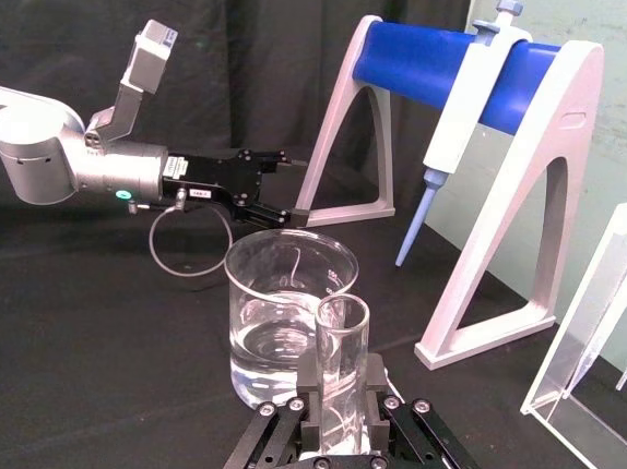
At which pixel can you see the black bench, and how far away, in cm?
(80,392), 34.0 cm

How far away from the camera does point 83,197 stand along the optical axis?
625 millimetres

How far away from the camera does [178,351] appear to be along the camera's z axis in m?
0.387

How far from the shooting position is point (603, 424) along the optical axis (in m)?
0.350

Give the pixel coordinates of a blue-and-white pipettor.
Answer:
(457,130)

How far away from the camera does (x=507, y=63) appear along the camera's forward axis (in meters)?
0.341

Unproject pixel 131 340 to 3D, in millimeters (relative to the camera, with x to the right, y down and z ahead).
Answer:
(-167, 98, 393)

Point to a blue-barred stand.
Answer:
(527,238)

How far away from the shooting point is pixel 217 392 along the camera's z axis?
0.353 meters

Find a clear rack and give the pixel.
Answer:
(612,314)

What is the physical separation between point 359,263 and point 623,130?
0.476m

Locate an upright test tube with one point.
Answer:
(342, 371)

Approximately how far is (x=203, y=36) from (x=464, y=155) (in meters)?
0.597

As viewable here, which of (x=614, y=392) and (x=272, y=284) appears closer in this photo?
(x=272, y=284)

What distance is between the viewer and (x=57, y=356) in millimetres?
368

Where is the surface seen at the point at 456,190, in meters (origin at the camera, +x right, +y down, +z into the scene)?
(0.333, -0.104, 1.007)

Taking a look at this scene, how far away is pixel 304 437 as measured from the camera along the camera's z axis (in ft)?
0.433

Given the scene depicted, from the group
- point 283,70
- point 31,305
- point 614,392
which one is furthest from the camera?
point 283,70

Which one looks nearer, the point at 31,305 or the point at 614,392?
the point at 614,392

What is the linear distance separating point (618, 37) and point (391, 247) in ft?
1.551

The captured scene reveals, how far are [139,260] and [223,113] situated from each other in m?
0.441

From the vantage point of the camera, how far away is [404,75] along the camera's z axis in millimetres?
451

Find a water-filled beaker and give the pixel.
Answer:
(290, 316)
